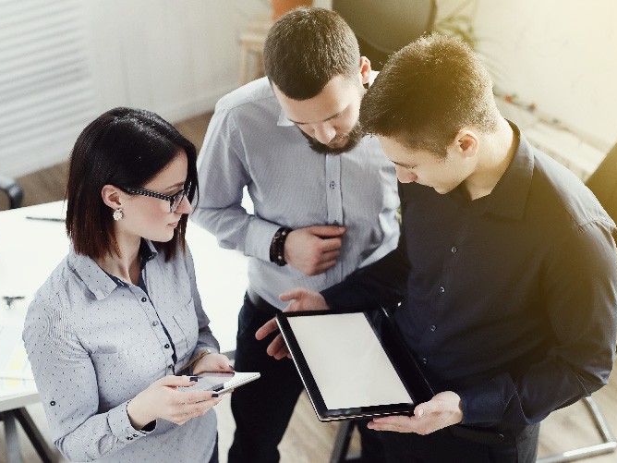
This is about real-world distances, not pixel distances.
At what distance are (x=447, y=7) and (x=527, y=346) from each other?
10.4ft

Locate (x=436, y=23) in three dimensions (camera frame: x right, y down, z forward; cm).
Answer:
(71, -116, 395)

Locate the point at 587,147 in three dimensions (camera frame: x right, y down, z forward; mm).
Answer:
(1392, -419, 3514)

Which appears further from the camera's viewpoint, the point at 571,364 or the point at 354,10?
the point at 354,10

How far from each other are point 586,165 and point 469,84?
228cm

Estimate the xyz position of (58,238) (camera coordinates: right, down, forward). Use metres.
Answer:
(-0.82, 0.02, 2.35)

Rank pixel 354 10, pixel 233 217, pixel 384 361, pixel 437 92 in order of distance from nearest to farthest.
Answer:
pixel 437 92, pixel 384 361, pixel 233 217, pixel 354 10

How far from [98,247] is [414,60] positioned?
716 mm

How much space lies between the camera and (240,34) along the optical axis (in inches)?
167

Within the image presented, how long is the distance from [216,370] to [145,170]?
0.50 m

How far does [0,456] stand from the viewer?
2.56m

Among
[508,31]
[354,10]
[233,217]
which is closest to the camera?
[233,217]

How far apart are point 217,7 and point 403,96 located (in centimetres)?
332

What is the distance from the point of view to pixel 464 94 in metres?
1.29

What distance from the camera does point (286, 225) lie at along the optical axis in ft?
6.24

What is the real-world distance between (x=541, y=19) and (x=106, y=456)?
3070 mm

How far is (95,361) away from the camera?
4.73 ft

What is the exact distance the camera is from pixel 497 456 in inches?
62.0

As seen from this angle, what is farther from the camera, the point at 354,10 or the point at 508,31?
the point at 508,31

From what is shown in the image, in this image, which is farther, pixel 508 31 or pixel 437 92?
pixel 508 31

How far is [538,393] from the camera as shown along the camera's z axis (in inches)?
55.6

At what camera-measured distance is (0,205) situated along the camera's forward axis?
3.86 meters

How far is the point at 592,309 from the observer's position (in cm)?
129
